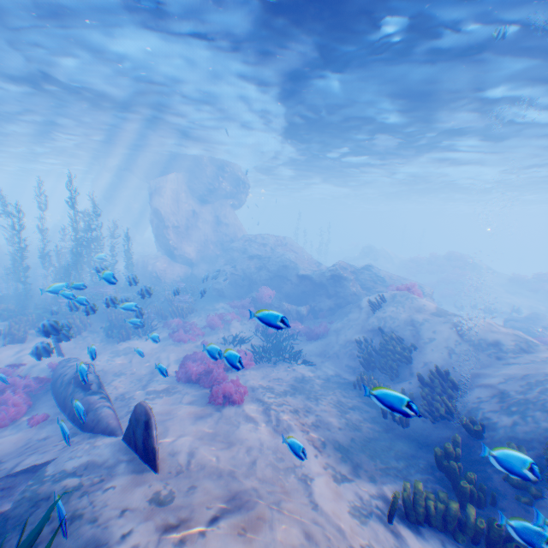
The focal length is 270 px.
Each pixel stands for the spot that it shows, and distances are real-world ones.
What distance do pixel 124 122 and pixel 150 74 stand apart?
7.95m

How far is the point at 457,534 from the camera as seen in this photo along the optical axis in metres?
4.71

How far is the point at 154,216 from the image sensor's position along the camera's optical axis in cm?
2388

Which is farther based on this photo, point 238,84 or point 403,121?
point 403,121

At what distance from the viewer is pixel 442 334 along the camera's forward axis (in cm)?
1071

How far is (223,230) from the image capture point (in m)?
26.9

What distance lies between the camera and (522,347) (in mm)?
8984

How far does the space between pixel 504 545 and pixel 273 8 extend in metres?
13.4

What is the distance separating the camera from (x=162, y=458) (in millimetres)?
5102

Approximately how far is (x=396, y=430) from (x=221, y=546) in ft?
21.2

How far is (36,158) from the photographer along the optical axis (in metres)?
32.4

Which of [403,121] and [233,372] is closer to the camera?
[233,372]

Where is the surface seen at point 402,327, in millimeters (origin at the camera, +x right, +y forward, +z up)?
(5868, 12477, -2437)

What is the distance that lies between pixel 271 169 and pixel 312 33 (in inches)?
889

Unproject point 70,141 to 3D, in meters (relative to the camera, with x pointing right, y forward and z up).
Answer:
(-17.89, 24.11, 11.64)

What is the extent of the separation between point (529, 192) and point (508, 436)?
44.2m

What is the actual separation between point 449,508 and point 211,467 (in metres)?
4.30

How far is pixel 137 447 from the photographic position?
5207 millimetres

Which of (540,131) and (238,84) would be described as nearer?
(238,84)

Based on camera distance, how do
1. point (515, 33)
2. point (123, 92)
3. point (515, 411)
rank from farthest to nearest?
point (123, 92) → point (515, 33) → point (515, 411)

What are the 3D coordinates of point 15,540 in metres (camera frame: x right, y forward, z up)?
(-3.39, 3.60, -3.50)

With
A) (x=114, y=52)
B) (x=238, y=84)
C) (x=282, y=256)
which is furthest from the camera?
(x=282, y=256)

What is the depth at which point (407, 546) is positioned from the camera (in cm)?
445
